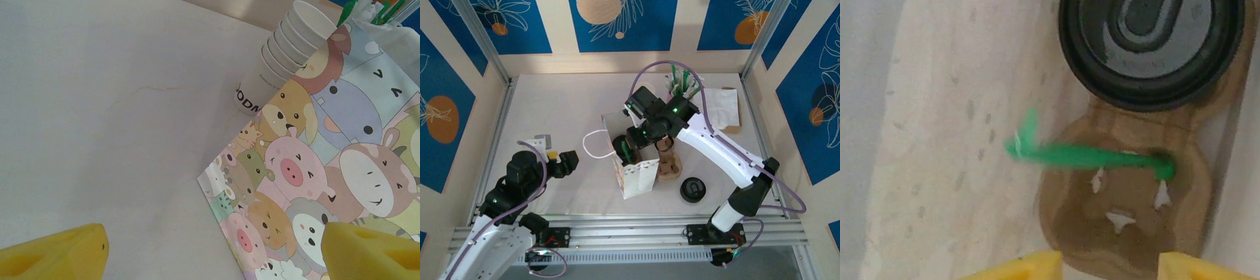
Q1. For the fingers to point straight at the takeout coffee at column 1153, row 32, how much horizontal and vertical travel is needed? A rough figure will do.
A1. Right: 2 centimeters / up: 1 centimeter

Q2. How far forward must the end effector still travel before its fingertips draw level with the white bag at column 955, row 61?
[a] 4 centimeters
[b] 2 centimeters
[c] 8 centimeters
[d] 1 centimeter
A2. c

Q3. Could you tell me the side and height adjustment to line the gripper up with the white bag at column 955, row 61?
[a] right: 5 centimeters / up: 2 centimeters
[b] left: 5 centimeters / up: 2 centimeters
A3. b

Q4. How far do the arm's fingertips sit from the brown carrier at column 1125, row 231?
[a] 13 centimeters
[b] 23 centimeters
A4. b

